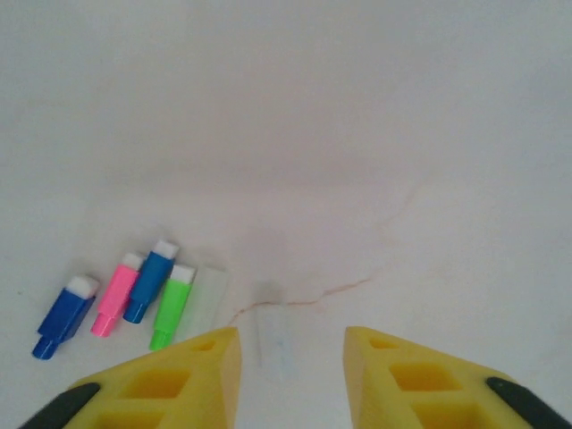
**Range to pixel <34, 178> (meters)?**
0.180 meters

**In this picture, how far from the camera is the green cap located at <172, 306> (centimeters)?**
16.8 centimeters

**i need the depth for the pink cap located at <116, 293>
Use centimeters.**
16.5 centimeters

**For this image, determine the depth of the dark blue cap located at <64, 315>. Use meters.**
0.163 meters

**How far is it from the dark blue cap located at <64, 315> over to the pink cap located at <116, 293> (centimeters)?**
2.5 centimeters

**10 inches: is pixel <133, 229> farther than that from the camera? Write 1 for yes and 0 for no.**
0

